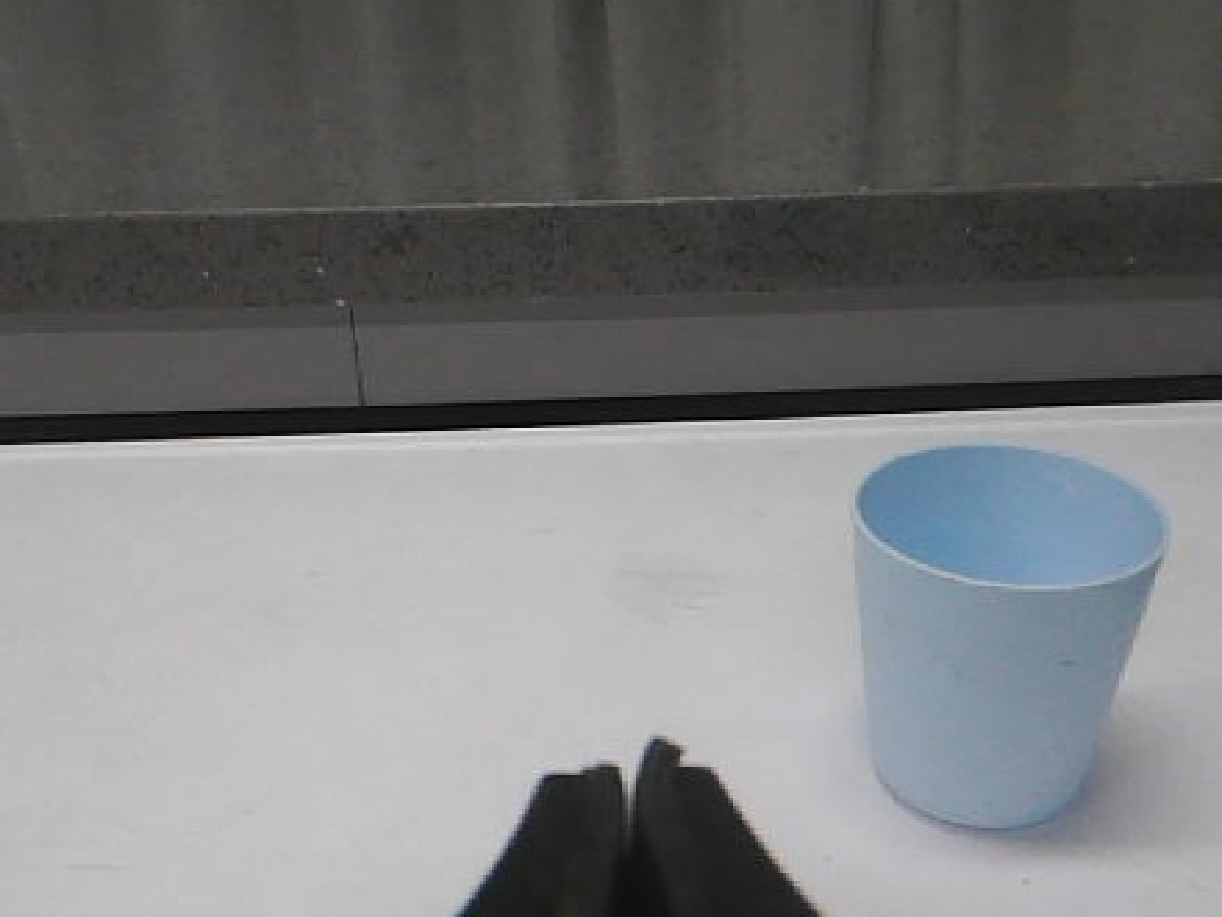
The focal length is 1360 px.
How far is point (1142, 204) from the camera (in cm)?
52.8
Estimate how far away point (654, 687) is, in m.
0.416
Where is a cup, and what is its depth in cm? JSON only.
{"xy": [1003, 637], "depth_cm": 32.2}
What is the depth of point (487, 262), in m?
0.536
